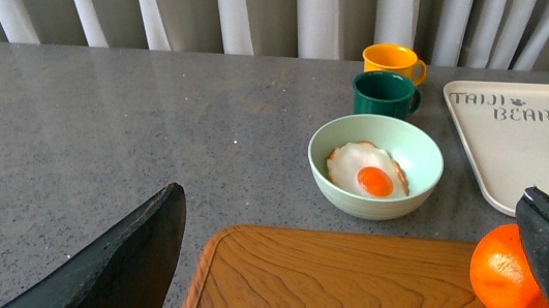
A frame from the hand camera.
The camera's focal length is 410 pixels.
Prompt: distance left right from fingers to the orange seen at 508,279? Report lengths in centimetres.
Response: Something like 12.6 centimetres to the right.

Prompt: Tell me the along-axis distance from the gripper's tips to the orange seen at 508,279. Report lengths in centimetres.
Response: It's 10.7 centimetres.

